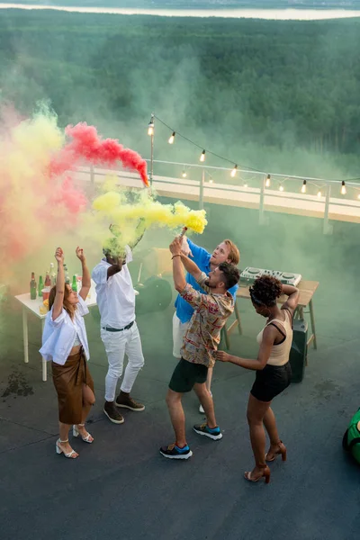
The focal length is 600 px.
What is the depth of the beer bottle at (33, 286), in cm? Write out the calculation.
Opposite edges: (33, 272), (33, 299)
Real size: about 26.3 cm
Size in the image = 299 - 272 = 27 px
Distance = focal length * real size / size in the image = 600 * 26.3 / 27 = 584.4 cm
